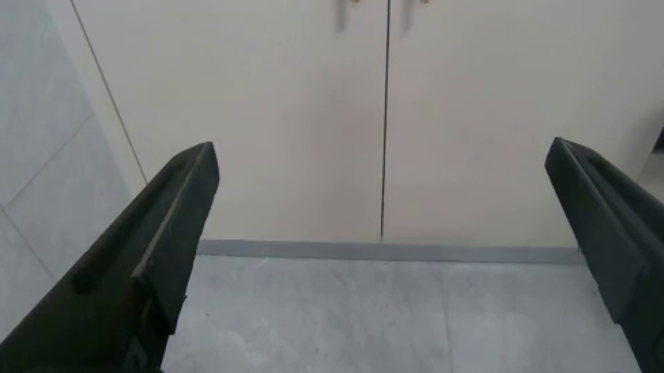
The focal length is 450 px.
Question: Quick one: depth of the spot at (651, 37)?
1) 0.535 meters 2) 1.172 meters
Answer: 1) 0.535 meters

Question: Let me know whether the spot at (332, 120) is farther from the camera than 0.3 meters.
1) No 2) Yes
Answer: 2) Yes

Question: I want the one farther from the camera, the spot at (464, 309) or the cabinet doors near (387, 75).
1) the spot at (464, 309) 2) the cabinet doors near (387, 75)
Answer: 1) the spot at (464, 309)

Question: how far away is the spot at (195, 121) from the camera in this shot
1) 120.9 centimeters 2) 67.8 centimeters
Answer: 2) 67.8 centimeters

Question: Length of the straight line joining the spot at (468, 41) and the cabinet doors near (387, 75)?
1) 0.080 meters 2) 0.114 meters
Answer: 2) 0.114 meters

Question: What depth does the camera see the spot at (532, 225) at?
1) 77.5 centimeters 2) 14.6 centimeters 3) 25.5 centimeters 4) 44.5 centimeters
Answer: 1) 77.5 centimeters

